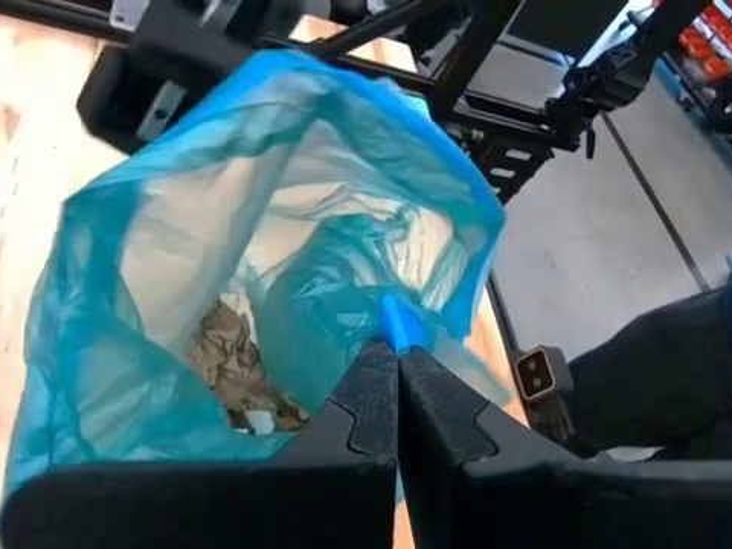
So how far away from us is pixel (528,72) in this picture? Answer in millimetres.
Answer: about 2682 mm
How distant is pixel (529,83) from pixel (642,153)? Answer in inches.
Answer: about 28 in
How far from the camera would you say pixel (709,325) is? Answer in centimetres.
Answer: about 62 cm
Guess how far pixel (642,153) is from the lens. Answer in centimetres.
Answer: about 262 cm
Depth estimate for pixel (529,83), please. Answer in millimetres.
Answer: about 2616 mm
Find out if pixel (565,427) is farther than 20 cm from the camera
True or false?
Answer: true
